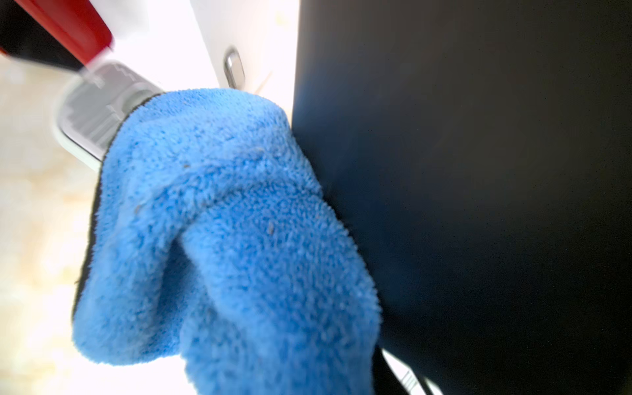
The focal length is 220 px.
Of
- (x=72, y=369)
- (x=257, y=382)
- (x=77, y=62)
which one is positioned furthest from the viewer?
(x=77, y=62)

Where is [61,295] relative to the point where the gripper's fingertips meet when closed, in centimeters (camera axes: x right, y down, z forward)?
(-17.7, 2.0, 6.2)

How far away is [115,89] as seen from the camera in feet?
0.608

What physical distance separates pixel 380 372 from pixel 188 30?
193 millimetres

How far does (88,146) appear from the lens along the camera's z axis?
0.557ft

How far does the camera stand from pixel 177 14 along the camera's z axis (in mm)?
141

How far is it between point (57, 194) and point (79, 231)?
1.48 inches

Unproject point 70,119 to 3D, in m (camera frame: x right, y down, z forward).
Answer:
(-0.189, -0.051, 0.174)

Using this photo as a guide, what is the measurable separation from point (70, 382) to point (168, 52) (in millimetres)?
224

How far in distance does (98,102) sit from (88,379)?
0.617ft

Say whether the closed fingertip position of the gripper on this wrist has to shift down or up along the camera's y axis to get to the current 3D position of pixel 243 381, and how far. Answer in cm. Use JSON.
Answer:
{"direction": "up", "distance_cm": 1.7}

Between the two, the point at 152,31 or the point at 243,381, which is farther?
the point at 152,31

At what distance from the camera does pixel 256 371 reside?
4.2 cm

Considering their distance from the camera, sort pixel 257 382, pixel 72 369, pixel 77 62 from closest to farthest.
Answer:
pixel 257 382
pixel 72 369
pixel 77 62

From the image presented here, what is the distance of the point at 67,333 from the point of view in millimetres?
151

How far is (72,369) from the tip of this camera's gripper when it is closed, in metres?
0.174

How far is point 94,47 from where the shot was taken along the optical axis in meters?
0.184

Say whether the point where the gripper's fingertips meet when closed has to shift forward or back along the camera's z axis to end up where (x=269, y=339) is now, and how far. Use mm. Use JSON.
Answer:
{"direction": "back", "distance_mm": 52}

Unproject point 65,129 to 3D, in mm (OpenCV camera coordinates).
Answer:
(-190, -43, 172)

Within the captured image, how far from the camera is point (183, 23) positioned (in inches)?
5.68

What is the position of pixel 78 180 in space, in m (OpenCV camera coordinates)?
(-0.191, -0.007, 0.183)

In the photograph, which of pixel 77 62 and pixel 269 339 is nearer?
pixel 269 339

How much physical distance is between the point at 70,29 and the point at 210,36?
0.383 ft

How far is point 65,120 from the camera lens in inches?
6.85

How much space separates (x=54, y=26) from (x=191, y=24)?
0.117 metres

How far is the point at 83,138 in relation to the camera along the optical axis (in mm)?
170
